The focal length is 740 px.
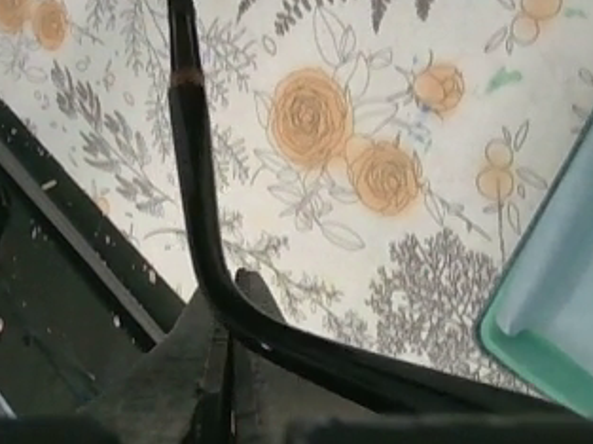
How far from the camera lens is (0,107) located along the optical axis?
430 mm

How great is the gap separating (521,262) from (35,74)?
28.7cm

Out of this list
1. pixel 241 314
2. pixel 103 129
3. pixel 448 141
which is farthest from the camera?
pixel 103 129

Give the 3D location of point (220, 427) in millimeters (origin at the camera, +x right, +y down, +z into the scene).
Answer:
(-8, 20, 73)

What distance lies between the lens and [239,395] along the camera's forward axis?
85 mm

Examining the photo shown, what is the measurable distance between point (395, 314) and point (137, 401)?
0.710 feet

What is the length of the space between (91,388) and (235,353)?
0.33 m

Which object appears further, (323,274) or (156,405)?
(323,274)

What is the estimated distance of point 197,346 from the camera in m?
0.10

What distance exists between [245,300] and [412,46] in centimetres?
17.2

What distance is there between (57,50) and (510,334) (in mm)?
274

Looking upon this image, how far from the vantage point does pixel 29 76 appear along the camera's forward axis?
40.4 centimetres

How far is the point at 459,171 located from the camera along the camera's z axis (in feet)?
0.87

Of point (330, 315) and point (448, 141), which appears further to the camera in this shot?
point (330, 315)

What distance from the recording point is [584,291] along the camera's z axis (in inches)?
9.53

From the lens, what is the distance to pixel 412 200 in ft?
0.91

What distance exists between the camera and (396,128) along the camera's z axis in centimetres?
27.8

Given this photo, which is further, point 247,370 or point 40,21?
point 40,21

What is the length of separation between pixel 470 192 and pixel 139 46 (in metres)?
0.18

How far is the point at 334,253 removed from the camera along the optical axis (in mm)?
302

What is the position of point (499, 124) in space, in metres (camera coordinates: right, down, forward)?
(0.068, -0.033, 0.256)

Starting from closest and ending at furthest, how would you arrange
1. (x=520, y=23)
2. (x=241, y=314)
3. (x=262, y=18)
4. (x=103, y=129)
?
(x=241, y=314) → (x=520, y=23) → (x=262, y=18) → (x=103, y=129)

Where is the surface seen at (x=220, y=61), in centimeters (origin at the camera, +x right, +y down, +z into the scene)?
(-3.4, -7.0, 32.2)
